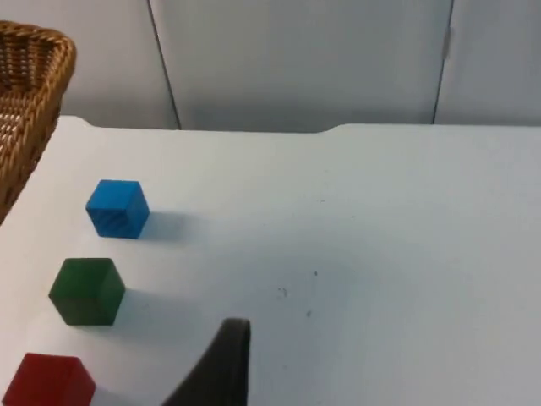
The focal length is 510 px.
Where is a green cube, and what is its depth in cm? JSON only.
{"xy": [87, 290], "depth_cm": 50.4}
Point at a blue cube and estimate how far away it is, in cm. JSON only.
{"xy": [118, 209], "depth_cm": 59.2}
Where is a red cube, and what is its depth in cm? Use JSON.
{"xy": [47, 383], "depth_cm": 43.4}
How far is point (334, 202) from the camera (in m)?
0.65
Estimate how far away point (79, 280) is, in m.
0.51
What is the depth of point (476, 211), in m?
0.62
